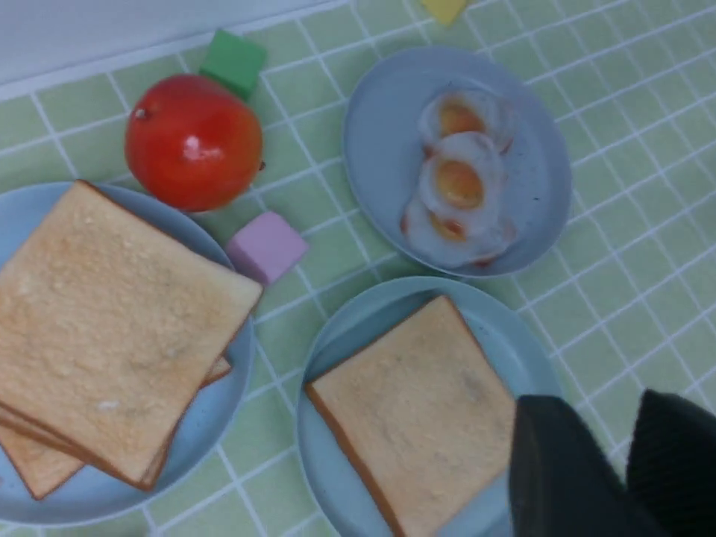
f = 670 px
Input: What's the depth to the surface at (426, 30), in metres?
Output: The surface at (426, 30) sits about 0.543m away.
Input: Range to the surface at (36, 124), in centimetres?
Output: 40.3cm, roughly.
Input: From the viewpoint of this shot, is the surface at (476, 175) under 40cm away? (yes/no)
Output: no
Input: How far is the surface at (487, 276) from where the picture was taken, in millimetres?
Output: Depth: 465mm.
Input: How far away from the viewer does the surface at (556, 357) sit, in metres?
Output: Looks like 0.483m.
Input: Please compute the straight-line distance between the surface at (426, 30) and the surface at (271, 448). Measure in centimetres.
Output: About 34.9cm.
